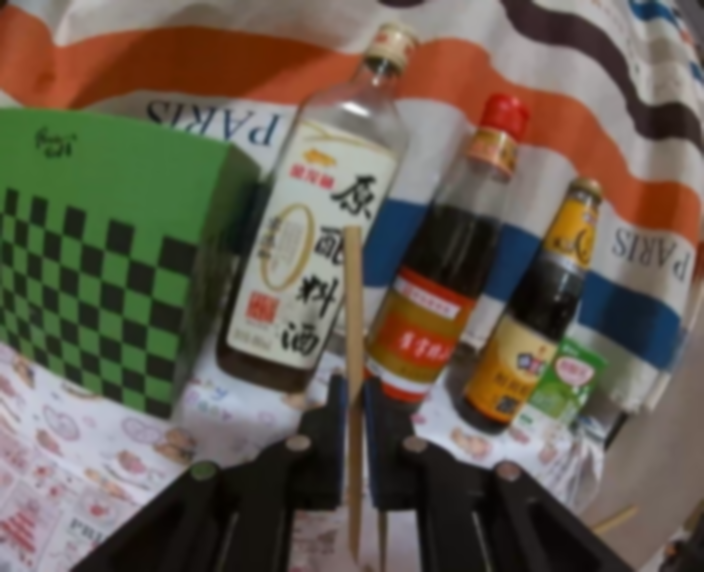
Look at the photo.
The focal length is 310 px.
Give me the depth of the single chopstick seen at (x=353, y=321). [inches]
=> 4.4 inches.
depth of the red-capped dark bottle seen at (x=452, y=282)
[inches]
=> 7.6 inches.
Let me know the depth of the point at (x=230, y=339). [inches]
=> 6.8 inches.
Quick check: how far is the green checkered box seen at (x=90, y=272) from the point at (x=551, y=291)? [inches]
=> 11.6 inches.
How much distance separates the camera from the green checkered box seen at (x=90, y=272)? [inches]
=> 3.6 inches.
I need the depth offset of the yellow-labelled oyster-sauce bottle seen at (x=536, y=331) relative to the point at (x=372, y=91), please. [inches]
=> 2.2 inches.
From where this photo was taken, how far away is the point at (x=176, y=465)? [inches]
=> 6.1 inches.
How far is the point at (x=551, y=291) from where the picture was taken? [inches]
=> 8.2 inches.
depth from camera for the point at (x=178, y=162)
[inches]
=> 3.6 inches.
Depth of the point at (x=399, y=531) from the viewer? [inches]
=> 6.5 inches.
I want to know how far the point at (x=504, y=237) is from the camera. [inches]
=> 9.1 inches.
